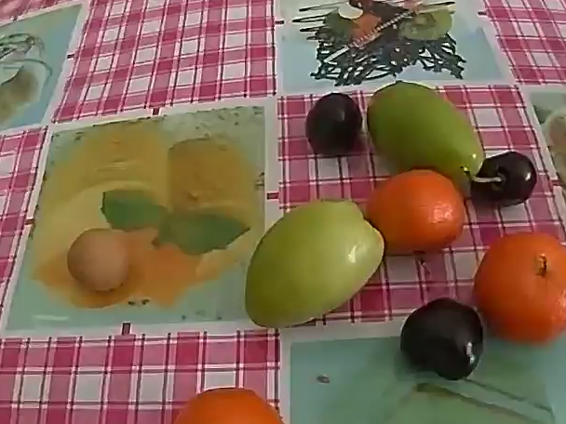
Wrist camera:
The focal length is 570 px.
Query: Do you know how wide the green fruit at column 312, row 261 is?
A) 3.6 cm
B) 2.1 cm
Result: A)
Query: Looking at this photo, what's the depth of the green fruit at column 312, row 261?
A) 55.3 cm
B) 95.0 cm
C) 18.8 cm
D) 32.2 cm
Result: C)
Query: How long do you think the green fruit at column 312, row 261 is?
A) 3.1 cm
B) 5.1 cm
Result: B)
